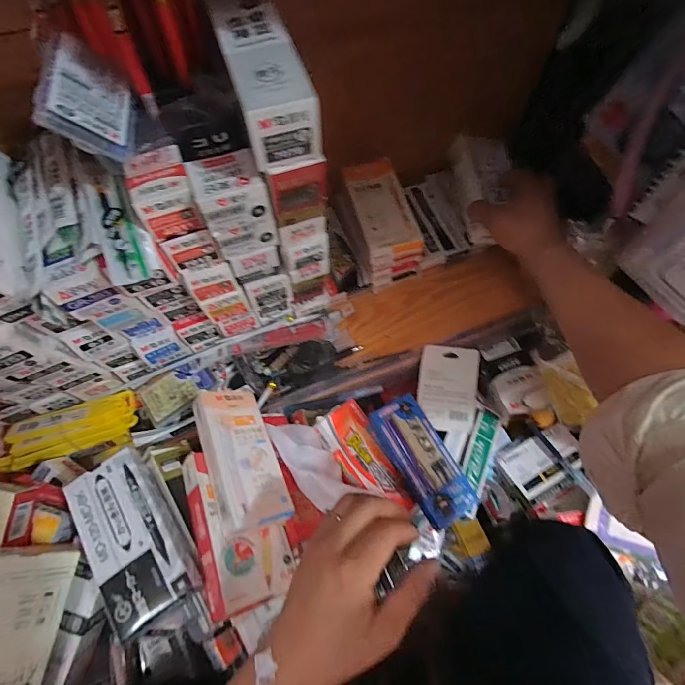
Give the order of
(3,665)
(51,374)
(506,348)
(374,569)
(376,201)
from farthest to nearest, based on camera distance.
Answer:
(506,348) → (376,201) → (51,374) → (3,665) → (374,569)

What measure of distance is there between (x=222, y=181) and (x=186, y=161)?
0.042 meters

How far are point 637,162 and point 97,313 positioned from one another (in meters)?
0.557

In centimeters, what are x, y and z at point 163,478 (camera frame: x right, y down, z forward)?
(-17.9, 13.7, 37.2)

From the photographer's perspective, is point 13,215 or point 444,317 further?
point 444,317

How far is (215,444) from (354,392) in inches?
7.48

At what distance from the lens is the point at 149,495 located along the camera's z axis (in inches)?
13.71

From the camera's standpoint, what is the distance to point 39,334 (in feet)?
1.175

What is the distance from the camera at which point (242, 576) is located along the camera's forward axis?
13.12 inches

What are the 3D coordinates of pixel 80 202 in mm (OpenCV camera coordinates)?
(-217, -117, 308)

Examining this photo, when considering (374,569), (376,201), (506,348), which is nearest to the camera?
(374,569)

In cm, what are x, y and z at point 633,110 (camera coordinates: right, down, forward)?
(29.5, -23.5, 37.6)

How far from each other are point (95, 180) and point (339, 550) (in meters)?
0.347

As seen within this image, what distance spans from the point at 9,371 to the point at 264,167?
1.030 ft

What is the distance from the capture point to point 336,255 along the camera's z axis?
1.808 feet

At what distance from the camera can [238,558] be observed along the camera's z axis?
34.1cm

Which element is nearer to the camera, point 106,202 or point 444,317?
point 106,202

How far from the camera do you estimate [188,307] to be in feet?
1.353

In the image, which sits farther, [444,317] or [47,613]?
[444,317]

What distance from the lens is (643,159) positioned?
0.380 m

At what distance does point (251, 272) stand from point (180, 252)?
0.070 meters

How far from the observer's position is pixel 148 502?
34.3 centimetres

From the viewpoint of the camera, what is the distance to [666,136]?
35.8 centimetres
